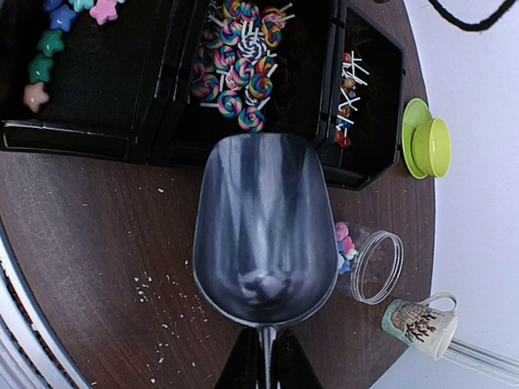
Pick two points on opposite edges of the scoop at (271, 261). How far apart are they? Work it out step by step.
Real span: about 5.9 cm
Edge pixels: (193, 261), (336, 261)
Span in pixels = 336 - 193 = 143 px
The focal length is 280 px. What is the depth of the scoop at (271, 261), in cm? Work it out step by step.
Depth = focal length * real span / span in pixels = 280 * 5.9 / 143 = 11.6 cm
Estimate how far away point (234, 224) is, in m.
0.122
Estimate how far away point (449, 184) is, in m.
0.521
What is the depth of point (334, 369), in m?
0.420
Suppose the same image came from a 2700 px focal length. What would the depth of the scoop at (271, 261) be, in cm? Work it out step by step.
Depth = focal length * real span / span in pixels = 2700 * 5.9 / 143 = 111.4 cm
